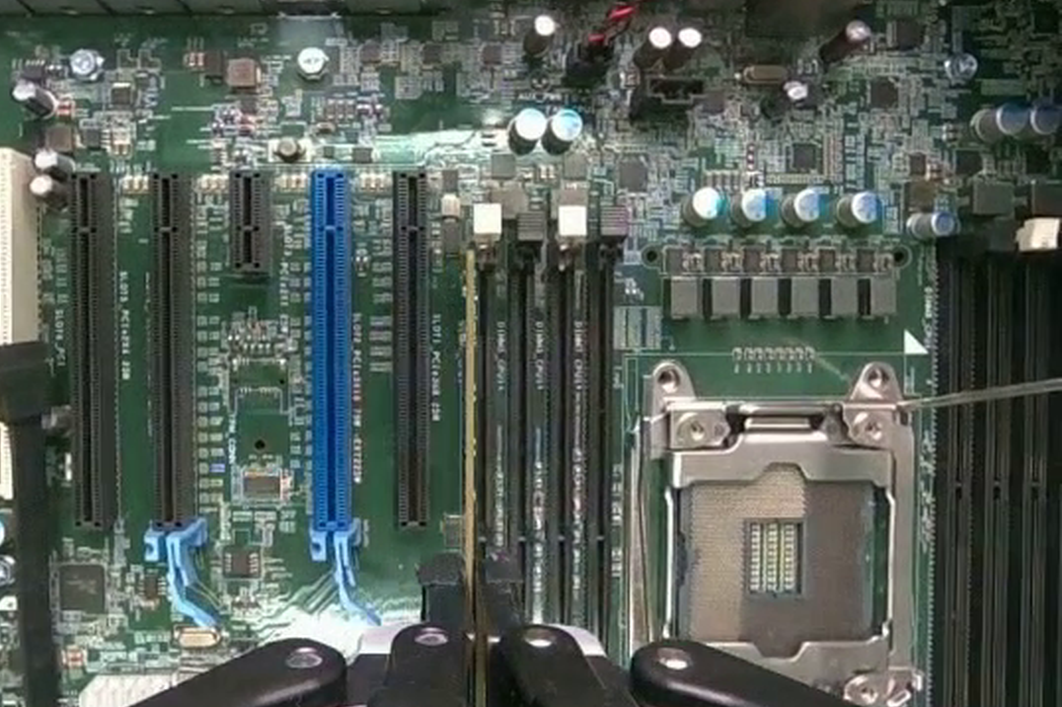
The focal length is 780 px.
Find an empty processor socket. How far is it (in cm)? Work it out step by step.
Location: (766, 542)
Edge pixels: (656, 530), (914, 520)
Size in pixels = √((914 − 656)² + (530 − 520)²) = 258 px
Physical size ≈ 7.0 cm
Depth = focal length × physical size / size in pixels = 780 × 7.0 / 258 = 21.2 cm
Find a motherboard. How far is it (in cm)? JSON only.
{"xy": [273, 109], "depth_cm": 20.3}
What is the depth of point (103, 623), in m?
0.205
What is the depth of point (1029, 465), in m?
0.202
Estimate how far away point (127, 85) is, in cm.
20.2
